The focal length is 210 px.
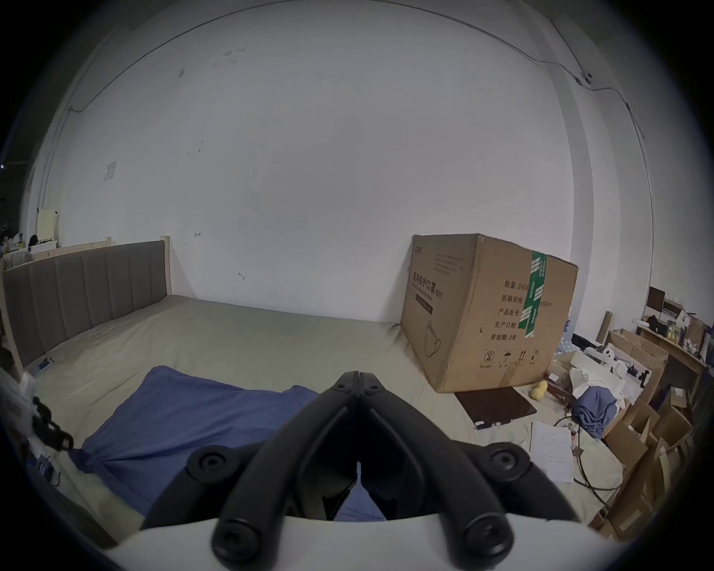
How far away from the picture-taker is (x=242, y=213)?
3.337ft

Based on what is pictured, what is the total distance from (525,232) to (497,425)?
4.042ft

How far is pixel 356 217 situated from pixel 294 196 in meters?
0.34

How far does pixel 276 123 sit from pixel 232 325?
109.8cm

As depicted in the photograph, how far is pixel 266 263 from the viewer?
3.556ft

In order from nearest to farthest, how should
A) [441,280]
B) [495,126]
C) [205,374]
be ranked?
[205,374], [441,280], [495,126]

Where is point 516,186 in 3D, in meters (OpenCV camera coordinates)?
(1.032, -0.643, 1.014)

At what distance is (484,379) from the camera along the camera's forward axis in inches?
22.81

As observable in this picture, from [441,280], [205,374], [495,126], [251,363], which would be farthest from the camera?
[495,126]

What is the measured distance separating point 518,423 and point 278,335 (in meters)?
0.92

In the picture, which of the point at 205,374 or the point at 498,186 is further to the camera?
the point at 498,186

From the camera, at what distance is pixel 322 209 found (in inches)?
40.95

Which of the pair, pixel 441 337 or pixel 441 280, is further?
pixel 441 280

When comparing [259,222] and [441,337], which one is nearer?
[441,337]

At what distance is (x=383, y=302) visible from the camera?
115.9cm

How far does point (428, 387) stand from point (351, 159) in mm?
1093

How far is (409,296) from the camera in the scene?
42.18 inches

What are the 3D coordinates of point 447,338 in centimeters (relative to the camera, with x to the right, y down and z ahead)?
(27.7, 16.1, 59.5)

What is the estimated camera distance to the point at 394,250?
3.616ft

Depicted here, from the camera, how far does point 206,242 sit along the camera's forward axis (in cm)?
103.6

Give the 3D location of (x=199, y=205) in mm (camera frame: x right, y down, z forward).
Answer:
(-941, -481, 983)

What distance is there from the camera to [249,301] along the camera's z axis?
112.2cm

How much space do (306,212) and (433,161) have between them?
751mm
